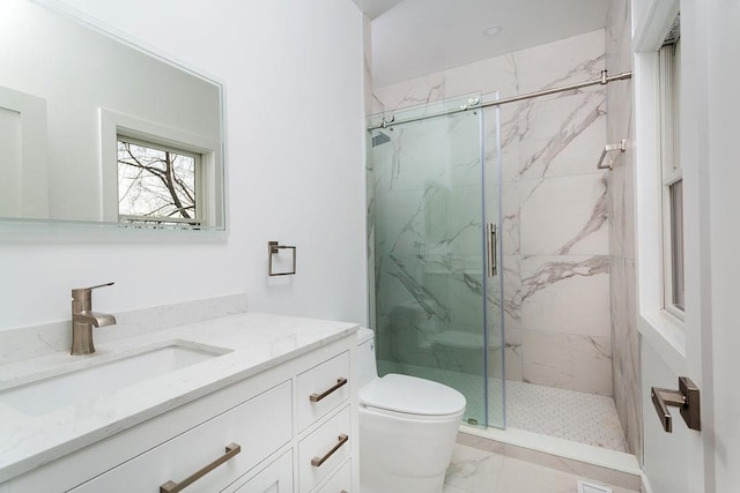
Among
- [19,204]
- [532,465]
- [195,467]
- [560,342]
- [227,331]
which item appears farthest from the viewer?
[560,342]

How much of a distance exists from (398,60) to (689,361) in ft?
9.35

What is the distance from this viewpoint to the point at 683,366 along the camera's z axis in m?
0.97

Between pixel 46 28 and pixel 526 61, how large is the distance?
2.88 metres

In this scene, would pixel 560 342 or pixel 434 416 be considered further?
pixel 560 342

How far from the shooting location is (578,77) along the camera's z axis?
8.38 ft

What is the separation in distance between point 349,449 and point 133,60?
136cm

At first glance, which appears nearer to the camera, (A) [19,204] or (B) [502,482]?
(A) [19,204]

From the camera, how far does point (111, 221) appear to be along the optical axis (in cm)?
99

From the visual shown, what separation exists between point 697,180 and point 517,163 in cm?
230

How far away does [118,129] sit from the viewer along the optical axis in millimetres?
1008

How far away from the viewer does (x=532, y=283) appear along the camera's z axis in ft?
8.91

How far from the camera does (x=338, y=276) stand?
2.00 meters

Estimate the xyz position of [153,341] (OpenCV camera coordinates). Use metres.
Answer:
(-0.61, 0.27, 0.97)

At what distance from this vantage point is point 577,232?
8.39ft

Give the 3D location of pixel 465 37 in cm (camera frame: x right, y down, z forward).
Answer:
(70, -154, 254)

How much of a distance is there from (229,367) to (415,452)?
1090mm

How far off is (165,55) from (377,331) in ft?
6.20

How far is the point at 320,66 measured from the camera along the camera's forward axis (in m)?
1.88

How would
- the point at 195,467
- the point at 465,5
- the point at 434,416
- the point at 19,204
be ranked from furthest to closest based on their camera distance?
the point at 465,5 > the point at 434,416 > the point at 19,204 > the point at 195,467

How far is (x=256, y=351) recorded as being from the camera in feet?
2.74

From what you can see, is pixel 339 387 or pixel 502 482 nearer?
pixel 339 387

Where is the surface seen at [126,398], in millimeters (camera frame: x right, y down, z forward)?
(-414, 260, 588)
